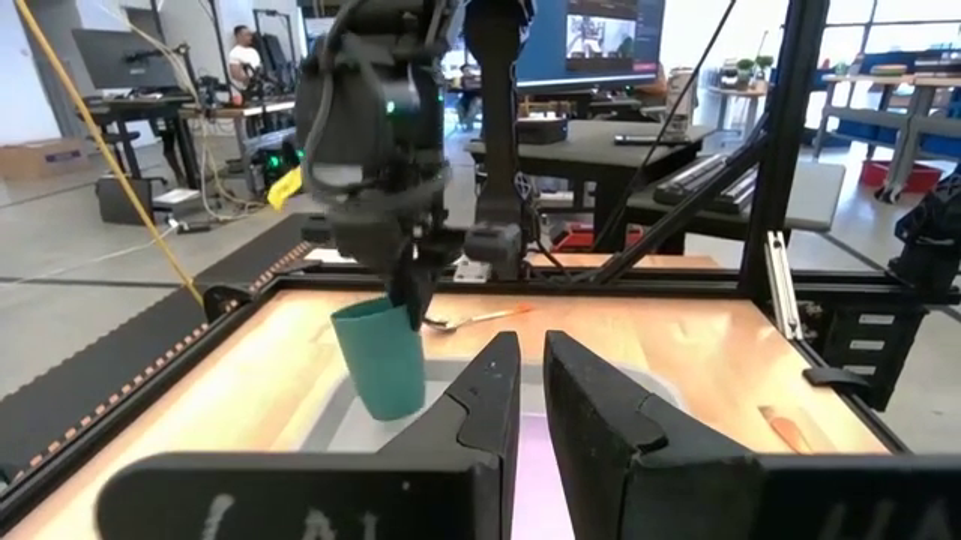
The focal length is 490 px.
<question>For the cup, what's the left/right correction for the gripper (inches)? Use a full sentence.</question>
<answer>The horizontal offset in the image from the tool tip to the cup is 4.0 inches left.</answer>
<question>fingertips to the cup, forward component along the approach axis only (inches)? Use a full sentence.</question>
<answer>The axial distance from the jaws to the cup is 11.2 inches.</answer>
